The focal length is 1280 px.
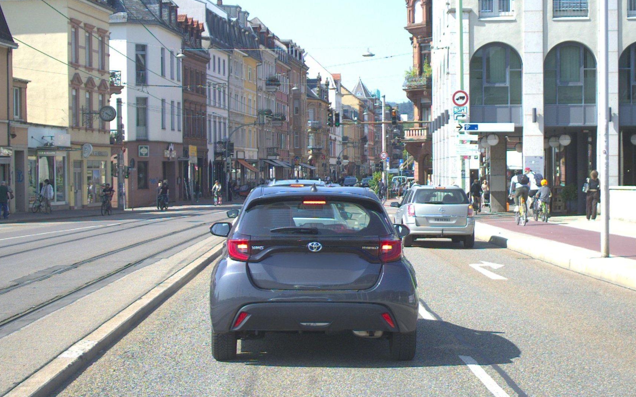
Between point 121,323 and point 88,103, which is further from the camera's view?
point 88,103

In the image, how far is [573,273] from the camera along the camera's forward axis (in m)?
21.8

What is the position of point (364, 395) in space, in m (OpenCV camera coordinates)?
(0.33, 1.41, 9.19)

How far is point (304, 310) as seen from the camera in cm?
1031

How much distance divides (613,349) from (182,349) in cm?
399

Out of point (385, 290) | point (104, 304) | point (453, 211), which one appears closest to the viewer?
point (385, 290)

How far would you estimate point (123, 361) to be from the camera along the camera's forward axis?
421 inches

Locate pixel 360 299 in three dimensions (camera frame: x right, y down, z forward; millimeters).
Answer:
(344, 815, 10324)

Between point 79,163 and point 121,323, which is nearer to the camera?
point 121,323

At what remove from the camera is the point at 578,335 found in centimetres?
1290

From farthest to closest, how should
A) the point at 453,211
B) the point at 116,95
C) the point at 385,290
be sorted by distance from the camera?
the point at 116,95
the point at 453,211
the point at 385,290

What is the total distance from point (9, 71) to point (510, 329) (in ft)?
167

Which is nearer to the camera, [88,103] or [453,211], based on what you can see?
[453,211]

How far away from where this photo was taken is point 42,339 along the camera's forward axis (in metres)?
11.6

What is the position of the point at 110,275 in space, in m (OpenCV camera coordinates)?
(-3.20, 1.18, 19.70)

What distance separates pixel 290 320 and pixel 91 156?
64.0 metres

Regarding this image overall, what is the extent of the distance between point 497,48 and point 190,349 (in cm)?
3932

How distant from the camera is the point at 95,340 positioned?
11408 mm

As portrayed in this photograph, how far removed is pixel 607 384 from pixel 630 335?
11.1 feet

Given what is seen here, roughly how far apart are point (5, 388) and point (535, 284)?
473 inches

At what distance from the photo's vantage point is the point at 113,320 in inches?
511

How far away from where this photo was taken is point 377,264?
1041 centimetres

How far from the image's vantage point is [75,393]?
911 centimetres
